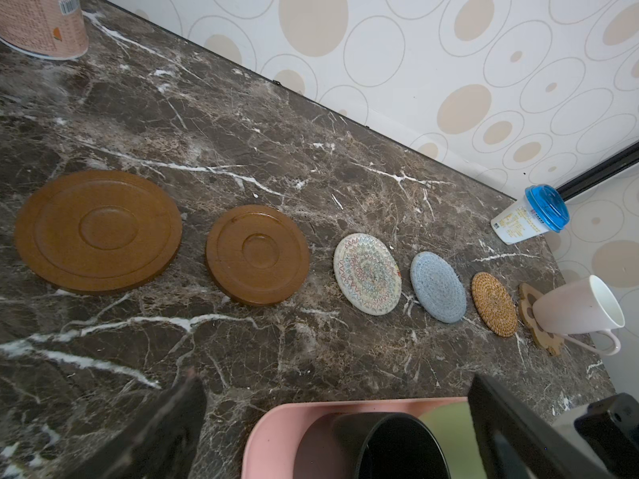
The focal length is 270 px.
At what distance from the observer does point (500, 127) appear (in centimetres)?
55.9

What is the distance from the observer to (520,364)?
41.1 cm

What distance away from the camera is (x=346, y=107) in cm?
52.5

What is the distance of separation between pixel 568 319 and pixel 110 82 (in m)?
0.721

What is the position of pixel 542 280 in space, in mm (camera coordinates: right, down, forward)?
(497, 84, 564)

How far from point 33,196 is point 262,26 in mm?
363

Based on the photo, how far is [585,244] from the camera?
0.648 m

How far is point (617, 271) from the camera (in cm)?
58.5

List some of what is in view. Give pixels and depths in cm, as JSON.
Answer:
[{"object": "blue-grey mat", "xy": [438, 287], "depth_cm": 39.6}, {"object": "paw coaster", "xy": [528, 299], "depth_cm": 49.3}, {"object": "whitish mat", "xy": [366, 273], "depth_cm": 34.5}, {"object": "wooden disc", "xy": [99, 231], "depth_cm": 24.0}, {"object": "rattan mat", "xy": [494, 303], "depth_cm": 44.3}]

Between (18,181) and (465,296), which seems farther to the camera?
(465,296)

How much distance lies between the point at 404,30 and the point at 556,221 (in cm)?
42.2

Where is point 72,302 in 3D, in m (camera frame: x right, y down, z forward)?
(-0.187, 0.045, 0.218)

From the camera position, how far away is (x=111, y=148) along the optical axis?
0.284 meters

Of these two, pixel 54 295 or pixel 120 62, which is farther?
pixel 120 62

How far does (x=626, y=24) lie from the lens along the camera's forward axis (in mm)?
397

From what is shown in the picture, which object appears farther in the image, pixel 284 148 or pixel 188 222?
pixel 284 148

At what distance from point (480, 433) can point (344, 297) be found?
23.9 centimetres

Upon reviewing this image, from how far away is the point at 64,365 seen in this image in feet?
0.659
